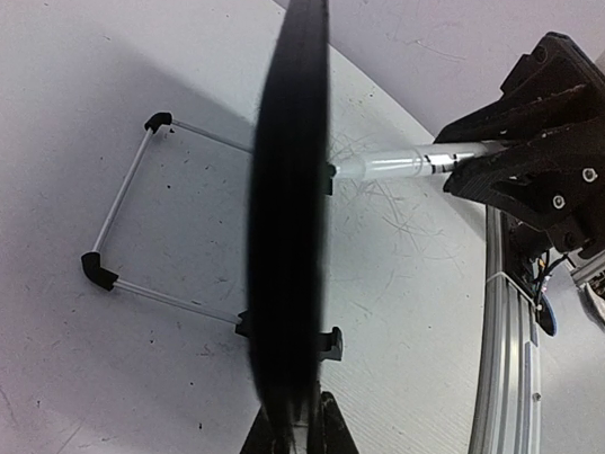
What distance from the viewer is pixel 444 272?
423 mm

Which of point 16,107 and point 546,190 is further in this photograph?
point 16,107

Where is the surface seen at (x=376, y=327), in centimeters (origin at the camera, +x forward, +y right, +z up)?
(31.1, 6.2, -8.4)

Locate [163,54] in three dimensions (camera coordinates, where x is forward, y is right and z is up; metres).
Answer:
(0.365, -0.149, 0.184)

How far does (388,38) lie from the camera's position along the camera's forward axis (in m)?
0.64

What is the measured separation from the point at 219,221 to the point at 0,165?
167mm

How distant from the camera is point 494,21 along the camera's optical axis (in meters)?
0.55

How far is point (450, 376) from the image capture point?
32.4 cm

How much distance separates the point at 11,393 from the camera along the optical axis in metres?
0.14

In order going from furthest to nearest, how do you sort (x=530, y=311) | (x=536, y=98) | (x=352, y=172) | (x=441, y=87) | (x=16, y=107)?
(x=441, y=87) → (x=530, y=311) → (x=16, y=107) → (x=536, y=98) → (x=352, y=172)

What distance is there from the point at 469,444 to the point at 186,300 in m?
0.28

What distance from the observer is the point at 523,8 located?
1.692ft

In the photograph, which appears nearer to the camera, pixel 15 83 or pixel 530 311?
pixel 15 83

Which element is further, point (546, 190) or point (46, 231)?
point (46, 231)

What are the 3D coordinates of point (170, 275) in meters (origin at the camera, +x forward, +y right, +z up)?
(0.236, -0.084, -0.032)

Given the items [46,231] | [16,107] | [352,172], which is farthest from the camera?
[16,107]

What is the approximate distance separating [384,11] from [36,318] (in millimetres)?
700

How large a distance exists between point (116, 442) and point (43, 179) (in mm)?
170

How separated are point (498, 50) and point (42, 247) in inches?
27.96

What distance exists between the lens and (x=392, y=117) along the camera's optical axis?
61.3 cm

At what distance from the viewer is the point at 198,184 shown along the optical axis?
0.29m

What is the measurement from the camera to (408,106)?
686 mm

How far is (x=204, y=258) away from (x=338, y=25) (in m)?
0.59
